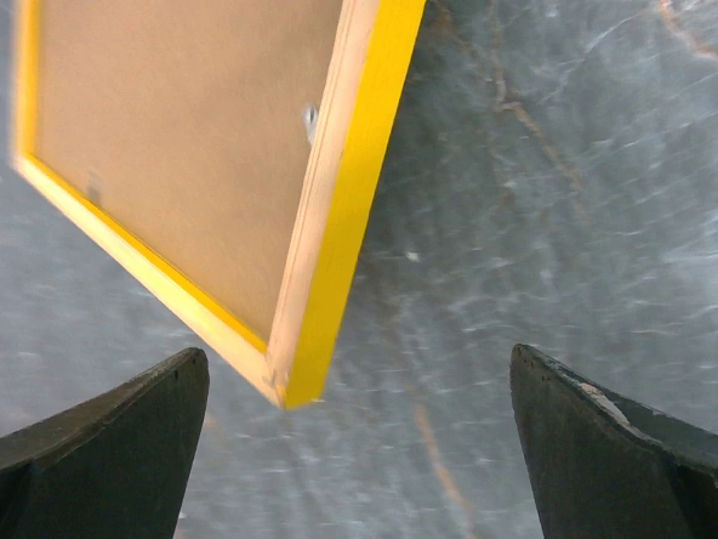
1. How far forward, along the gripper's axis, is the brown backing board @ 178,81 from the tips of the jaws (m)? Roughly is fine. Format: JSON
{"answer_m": 0.15}
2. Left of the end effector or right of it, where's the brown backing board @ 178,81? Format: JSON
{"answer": "left"}
